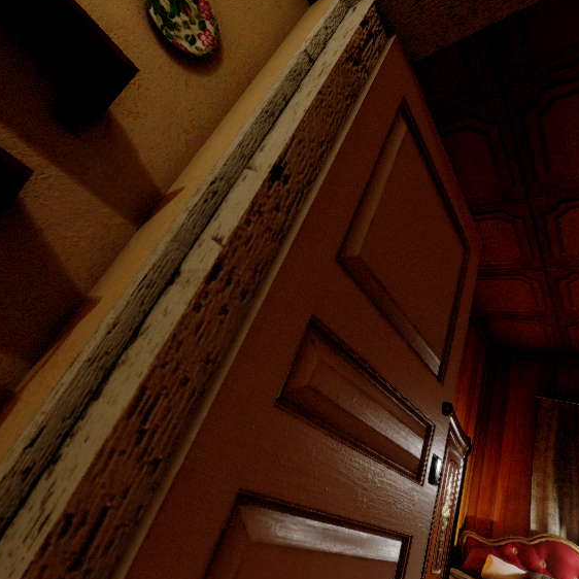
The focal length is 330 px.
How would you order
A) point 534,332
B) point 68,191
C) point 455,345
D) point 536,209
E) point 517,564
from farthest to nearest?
point 534,332
point 517,564
point 536,209
point 455,345
point 68,191

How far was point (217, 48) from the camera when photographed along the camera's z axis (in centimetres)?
138

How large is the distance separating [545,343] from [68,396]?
4571mm

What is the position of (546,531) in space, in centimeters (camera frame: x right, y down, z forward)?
(238, 223, 299)

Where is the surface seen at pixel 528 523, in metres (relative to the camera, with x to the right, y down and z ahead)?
(2.33, 2.28, 3.17)

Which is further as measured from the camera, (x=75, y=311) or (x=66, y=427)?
(x=75, y=311)

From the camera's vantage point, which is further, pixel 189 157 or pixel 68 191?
pixel 189 157

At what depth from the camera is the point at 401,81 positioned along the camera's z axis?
3.48ft

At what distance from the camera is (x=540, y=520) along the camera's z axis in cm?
305

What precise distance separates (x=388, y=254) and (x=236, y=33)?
1244 millimetres

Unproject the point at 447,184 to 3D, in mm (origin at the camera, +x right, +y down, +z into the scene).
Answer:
(668, -441, 1347)

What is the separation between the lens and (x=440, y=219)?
1.29 metres

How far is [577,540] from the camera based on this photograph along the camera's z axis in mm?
2871

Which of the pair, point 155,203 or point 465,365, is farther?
point 465,365

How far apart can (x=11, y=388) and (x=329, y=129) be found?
1.10 meters

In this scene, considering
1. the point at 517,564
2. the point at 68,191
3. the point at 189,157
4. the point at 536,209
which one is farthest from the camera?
the point at 517,564

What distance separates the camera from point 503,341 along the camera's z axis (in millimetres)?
4024

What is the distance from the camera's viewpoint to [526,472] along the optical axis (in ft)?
11.1

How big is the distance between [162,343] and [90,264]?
2.23ft

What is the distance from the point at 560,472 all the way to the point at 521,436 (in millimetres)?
446

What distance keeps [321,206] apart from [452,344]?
96 centimetres

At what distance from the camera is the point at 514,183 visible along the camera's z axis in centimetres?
218

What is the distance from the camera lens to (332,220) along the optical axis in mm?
802
